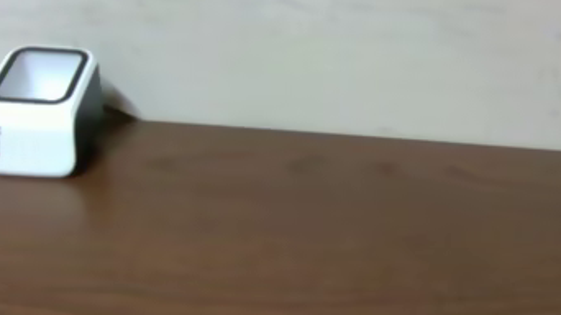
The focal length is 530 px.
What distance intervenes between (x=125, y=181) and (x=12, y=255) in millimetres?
129

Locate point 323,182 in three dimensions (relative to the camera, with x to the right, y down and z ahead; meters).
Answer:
(0.043, 0.025, 0.516)

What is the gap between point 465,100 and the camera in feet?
1.976

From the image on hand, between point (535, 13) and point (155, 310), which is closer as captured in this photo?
point (155, 310)

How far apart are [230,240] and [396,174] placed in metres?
0.203

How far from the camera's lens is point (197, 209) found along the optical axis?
464 mm

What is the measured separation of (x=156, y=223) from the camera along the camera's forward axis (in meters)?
0.440

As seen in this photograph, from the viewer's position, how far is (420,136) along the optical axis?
2.046 ft

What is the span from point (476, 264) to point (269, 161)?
23.4cm

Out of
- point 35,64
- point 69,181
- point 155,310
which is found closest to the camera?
point 155,310

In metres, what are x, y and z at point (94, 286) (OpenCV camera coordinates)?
(-0.127, 0.089, 0.367)

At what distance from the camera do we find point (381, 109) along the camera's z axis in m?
0.612

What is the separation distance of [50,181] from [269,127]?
0.801ft

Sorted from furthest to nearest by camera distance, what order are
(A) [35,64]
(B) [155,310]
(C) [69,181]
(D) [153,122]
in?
1. (D) [153,122]
2. (A) [35,64]
3. (C) [69,181]
4. (B) [155,310]

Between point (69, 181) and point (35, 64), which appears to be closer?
point (69, 181)

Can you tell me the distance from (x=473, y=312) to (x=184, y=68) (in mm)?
403

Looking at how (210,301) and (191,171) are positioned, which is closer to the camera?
(210,301)

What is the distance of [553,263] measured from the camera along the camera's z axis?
1.347 ft

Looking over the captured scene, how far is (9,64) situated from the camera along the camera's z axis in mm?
531

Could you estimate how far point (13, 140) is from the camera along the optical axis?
48.3 centimetres

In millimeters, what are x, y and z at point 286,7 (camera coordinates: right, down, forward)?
(7, -155, 573)

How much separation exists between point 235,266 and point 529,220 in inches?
10.80

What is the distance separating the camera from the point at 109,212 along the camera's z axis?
45.3 cm
